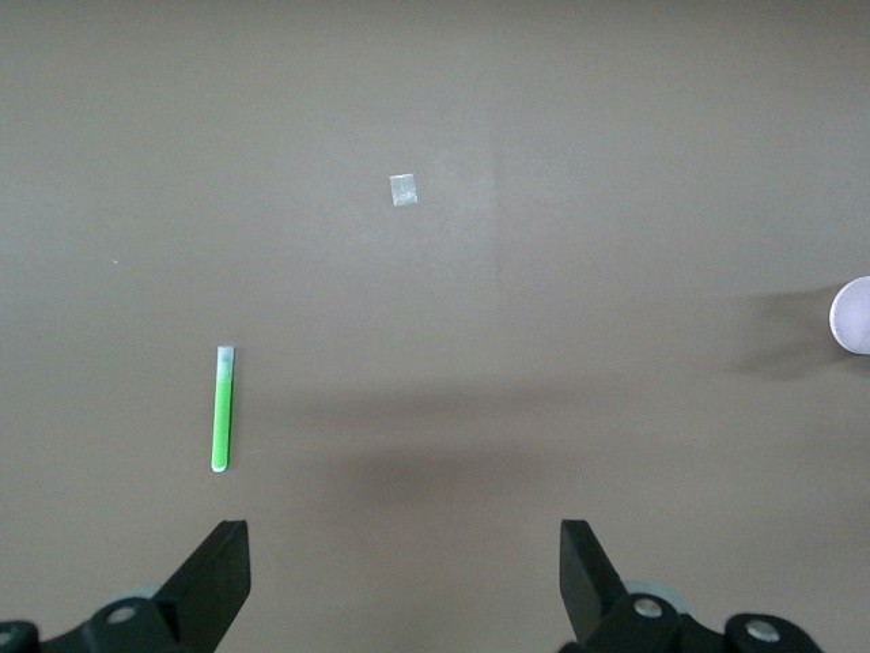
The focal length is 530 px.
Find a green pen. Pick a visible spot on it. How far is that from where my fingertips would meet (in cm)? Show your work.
Where the fingertips would meet: pixel (406, 531), depth: about 16.4 cm
Green pen: pixel (224, 353), depth: about 54.2 cm
Ahead = object depth - fingertip depth = 54.2 - 16.4 = 37.8 cm
Right of the fingertips: about -21.1 cm
Down from the fingertips: about -4.1 cm
Total distance = sqrt(ahead^2 + right^2 + down^2) = sqrt(37.8^2 + (-21.1)^2 + (-4.1)^2) = 43.5 cm
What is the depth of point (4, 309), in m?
0.539
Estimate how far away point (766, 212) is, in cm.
53.1
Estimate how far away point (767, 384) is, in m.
0.554
